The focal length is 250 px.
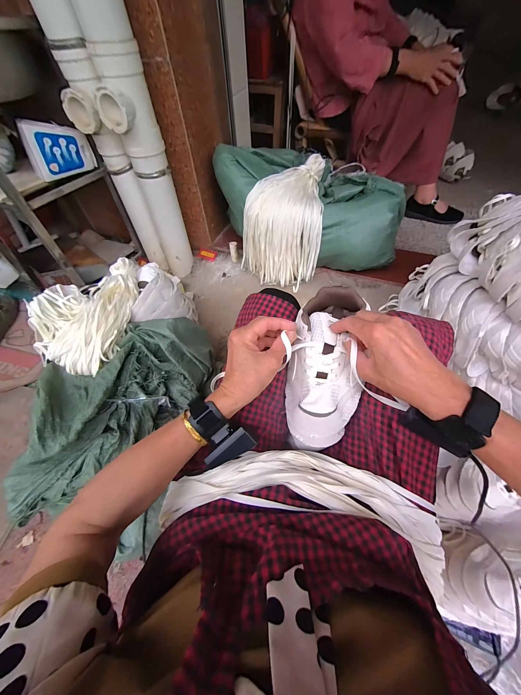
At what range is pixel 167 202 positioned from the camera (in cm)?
89.3

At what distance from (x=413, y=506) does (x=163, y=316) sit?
67.0 cm

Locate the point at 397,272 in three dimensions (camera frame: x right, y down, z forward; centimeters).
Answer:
(51.1, -28.0, 94.7)

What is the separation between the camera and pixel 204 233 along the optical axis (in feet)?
3.51

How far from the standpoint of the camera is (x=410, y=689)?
158mm

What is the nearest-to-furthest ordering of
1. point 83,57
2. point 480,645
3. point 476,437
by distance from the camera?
1. point 476,437
2. point 480,645
3. point 83,57

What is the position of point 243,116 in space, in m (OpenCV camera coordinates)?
(-0.074, -0.998, 1.096)

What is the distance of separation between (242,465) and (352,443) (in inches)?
6.45

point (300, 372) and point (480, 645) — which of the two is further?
point (480, 645)

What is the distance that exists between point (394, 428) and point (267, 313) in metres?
0.24

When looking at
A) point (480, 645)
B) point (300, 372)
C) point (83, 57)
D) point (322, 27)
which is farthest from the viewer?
point (322, 27)

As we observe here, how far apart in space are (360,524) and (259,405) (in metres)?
0.19

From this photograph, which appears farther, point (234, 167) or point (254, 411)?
point (234, 167)

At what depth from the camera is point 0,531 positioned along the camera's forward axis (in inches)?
25.42

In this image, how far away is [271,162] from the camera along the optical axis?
90.3cm

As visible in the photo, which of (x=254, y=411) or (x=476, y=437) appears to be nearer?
(x=476, y=437)

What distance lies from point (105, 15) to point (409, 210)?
45.64 inches

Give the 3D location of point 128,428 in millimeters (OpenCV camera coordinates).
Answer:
(-318, 195, 611)

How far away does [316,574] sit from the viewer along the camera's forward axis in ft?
0.72

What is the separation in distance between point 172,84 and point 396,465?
1.04m

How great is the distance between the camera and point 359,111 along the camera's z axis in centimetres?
93.9

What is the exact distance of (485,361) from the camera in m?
0.66

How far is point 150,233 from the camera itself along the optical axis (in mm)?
1020
